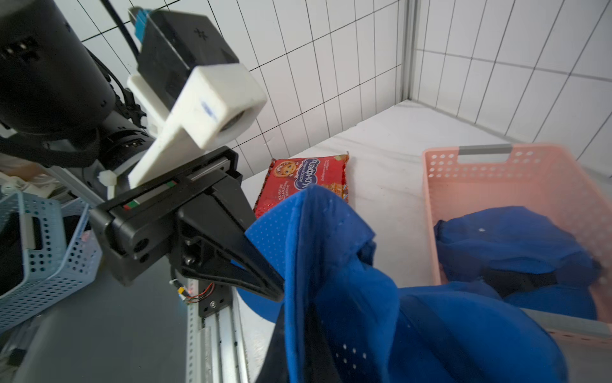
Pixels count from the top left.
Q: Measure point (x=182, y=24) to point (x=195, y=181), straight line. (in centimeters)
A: 8.2 cm
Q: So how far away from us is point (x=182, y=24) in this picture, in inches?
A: 3.2 in
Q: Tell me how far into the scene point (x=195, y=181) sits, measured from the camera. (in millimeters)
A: 139 mm
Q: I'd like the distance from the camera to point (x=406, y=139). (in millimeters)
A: 612 mm
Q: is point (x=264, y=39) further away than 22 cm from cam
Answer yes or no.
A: yes
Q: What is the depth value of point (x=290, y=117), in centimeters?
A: 68.0 cm
